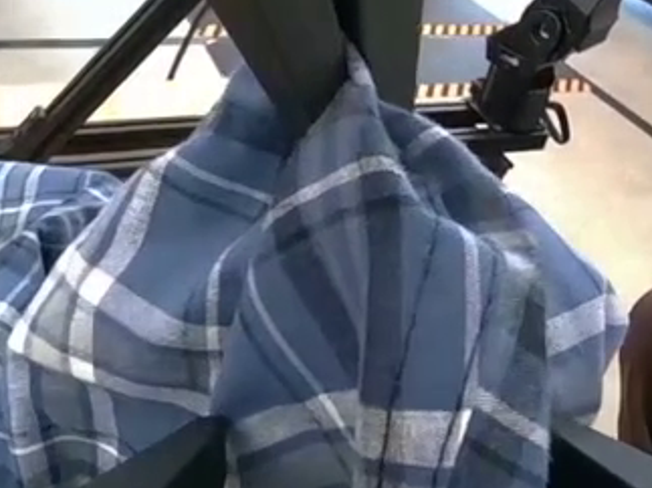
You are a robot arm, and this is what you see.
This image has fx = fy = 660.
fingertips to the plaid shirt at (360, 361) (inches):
1
